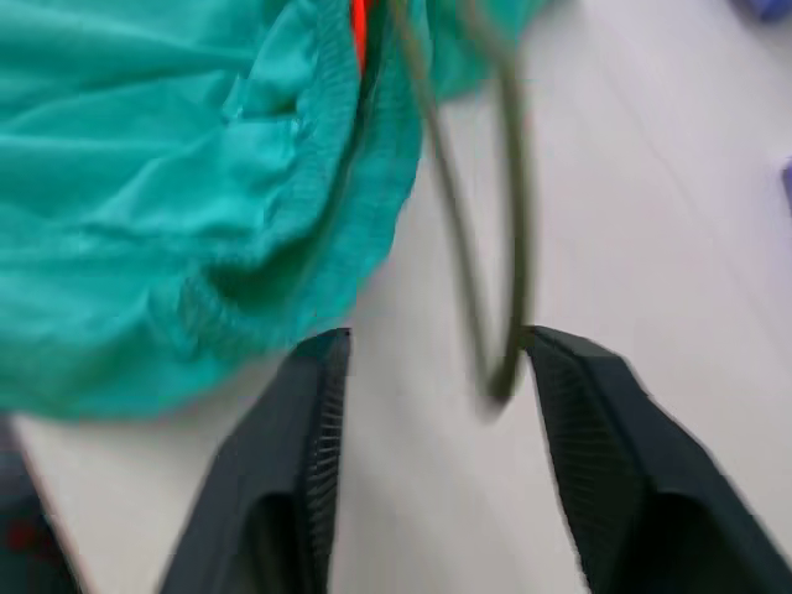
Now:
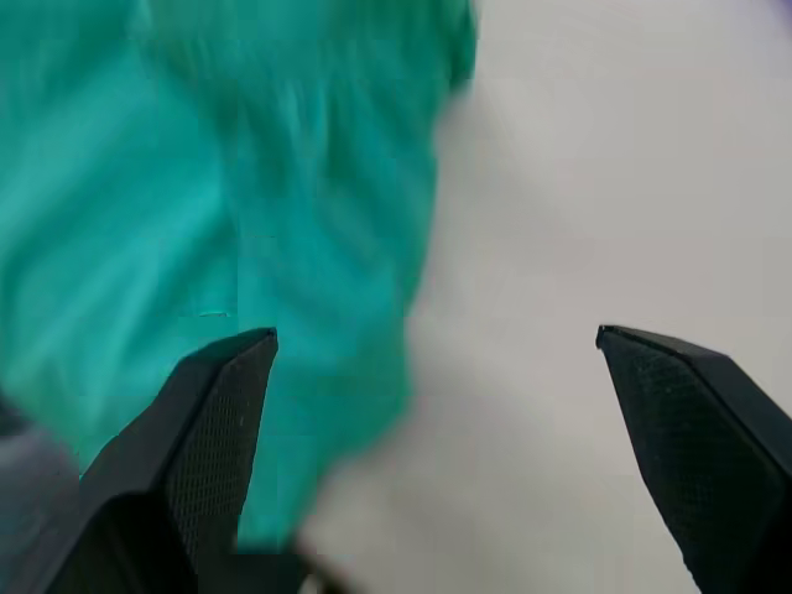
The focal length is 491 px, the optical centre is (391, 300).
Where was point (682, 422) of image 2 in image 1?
on the gripper
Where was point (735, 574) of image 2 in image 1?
on the gripper
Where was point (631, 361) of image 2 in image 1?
on the gripper
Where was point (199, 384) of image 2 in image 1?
on the gripper
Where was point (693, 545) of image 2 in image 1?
on the gripper
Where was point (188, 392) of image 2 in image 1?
on the gripper
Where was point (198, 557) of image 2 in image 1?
on the gripper
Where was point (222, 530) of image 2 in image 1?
on the gripper
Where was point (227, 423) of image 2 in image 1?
on the gripper
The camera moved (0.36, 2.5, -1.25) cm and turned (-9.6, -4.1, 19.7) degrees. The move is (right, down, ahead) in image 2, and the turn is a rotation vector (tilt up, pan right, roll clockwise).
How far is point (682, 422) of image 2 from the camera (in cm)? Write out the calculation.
Same point in image 1: it moves with the camera, so can't triangulate
Estimated depth ≈ 7.5 cm
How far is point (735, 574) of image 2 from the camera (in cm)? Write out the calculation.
Same point in image 1: it moves with the camera, so can't triangulate
Estimated depth ≈ 6.5 cm
